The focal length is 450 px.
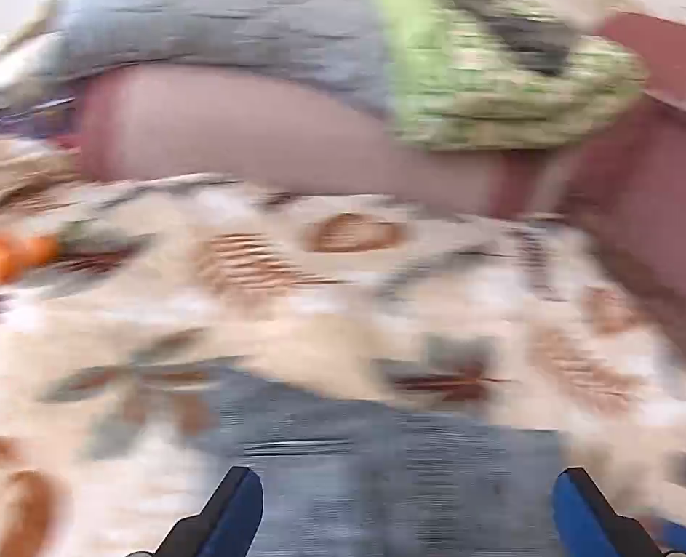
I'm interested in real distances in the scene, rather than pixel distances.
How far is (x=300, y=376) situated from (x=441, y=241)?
340mm

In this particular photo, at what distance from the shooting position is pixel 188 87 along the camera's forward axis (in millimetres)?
613

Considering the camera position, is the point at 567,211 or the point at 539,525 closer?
the point at 539,525

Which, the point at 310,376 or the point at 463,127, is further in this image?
the point at 463,127

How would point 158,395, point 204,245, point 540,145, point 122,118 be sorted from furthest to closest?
point 540,145, point 122,118, point 204,245, point 158,395

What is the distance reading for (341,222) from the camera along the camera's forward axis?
0.595 m

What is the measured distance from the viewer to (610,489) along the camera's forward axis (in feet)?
0.920

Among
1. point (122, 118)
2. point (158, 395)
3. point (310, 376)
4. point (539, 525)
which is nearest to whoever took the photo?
point (539, 525)

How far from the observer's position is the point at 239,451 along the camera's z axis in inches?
9.30

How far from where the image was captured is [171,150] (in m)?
0.629

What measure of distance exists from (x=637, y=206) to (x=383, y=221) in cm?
49.8

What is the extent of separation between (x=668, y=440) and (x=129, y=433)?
0.486 metres

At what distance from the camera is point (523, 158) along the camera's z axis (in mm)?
734

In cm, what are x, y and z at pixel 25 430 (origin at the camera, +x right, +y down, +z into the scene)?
(-22.5, 9.0, 23.8)

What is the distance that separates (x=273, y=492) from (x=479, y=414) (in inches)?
7.64

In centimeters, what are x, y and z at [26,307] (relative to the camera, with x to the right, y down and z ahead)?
(-29.3, 1.2, 33.5)

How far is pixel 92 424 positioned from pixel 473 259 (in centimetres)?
47.8

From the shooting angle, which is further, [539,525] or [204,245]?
[204,245]

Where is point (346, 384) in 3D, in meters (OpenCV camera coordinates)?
(0.002, 0.080, 0.333)

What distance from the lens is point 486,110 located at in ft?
1.925

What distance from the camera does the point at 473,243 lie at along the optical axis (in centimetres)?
62.0

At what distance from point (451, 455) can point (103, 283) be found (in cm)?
34.5

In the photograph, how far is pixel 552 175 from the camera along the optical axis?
752mm
